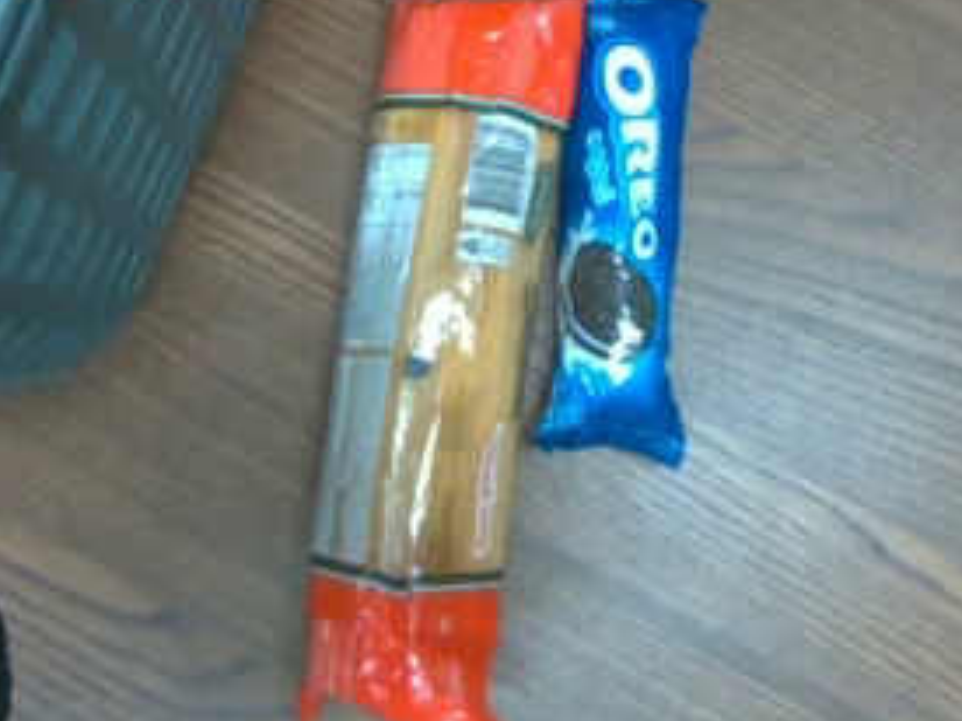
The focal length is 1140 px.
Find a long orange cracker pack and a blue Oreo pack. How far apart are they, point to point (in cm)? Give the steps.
Long orange cracker pack: at (484, 50), depth ~ 44.3 cm
Blue Oreo pack: at (624, 141), depth ~ 45.1 cm
Difference across the image ~ 6.5 cm
Depth difference = 45.1 - 44.3 = 0.8 cm
Total distance = sqrt(difference across the image**2 + depth difference**2) = sqrt(6.5**2 + 0.8**2) = 6.5 cm
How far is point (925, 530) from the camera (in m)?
0.475
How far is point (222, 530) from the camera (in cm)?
45.3
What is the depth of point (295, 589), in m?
0.452
